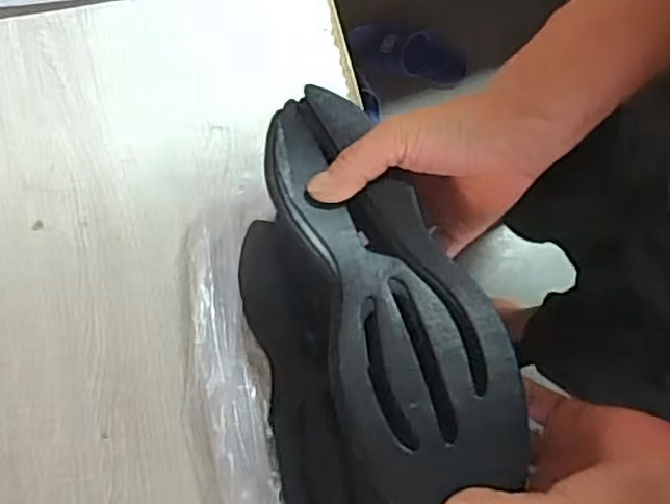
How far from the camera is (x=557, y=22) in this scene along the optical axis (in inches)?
15.10

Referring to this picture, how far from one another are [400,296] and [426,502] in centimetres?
11.2

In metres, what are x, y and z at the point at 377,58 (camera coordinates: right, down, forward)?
(0.087, -0.400, 1.373)

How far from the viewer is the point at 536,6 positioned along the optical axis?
4.997ft

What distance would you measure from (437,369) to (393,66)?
3.512 feet

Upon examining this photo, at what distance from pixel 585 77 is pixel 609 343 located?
0.305m

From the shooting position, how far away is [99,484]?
0.575 m

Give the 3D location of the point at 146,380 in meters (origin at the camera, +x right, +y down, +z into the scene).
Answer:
(-0.158, 0.104, 0.588)

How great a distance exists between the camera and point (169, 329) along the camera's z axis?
0.596m

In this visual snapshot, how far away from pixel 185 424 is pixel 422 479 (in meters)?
0.250

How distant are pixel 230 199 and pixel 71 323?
0.171 meters

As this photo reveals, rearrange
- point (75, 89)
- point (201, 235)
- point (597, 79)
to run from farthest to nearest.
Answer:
point (75, 89), point (201, 235), point (597, 79)

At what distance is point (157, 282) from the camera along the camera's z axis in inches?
23.74

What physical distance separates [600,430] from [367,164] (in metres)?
0.203

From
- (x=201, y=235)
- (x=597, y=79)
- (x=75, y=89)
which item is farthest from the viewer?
(x=75, y=89)

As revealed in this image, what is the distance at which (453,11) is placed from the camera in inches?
59.50

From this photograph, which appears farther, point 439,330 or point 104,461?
point 104,461

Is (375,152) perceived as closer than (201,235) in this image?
Yes

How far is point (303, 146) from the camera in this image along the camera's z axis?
0.436 m

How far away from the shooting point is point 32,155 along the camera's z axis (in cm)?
60.8

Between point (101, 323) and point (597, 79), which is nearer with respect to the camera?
point (597, 79)

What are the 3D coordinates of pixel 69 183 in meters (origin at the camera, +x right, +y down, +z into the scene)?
(-0.237, -0.062, 0.603)

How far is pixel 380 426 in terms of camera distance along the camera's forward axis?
1.330ft
